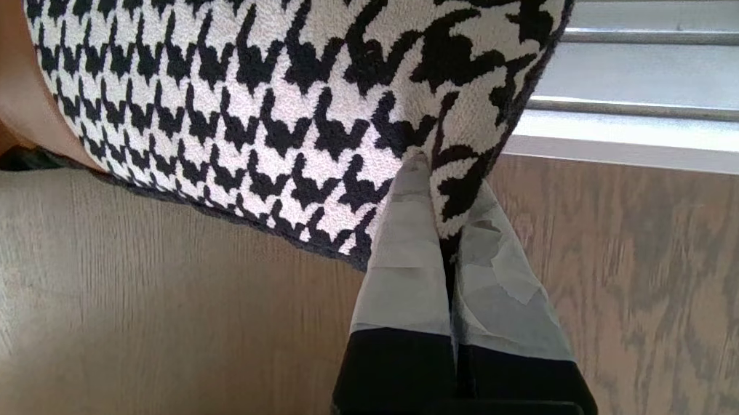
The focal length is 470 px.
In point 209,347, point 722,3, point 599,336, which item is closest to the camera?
point 722,3

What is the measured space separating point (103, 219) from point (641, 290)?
53.1 cm

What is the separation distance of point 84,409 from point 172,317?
208 millimetres

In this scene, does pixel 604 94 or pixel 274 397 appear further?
pixel 274 397

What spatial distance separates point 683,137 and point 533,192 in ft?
0.38

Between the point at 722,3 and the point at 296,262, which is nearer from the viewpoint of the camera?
the point at 722,3

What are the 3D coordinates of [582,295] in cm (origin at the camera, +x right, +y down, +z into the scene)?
(16.8, 7.0, 36.2)

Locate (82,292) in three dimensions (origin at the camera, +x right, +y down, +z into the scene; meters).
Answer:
(-0.332, 0.098, 0.559)

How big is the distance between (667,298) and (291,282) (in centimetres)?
31.3

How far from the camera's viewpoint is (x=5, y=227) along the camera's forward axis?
0.60 m

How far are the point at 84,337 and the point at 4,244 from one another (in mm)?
161

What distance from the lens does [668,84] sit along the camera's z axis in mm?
273

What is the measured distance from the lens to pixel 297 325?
446 mm

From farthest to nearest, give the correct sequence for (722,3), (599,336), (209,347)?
(209,347), (599,336), (722,3)

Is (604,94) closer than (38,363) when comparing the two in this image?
Yes

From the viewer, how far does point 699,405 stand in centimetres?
34.2

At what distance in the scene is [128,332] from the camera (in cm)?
53.9

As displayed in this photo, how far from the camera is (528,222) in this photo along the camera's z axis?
0.37 metres

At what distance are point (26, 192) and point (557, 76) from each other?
59.8 centimetres

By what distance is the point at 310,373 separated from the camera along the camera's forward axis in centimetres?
44.9

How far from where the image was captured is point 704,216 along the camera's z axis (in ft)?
1.06

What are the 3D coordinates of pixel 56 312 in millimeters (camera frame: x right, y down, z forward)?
(-377, 127, 582)

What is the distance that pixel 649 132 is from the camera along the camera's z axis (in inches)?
10.87
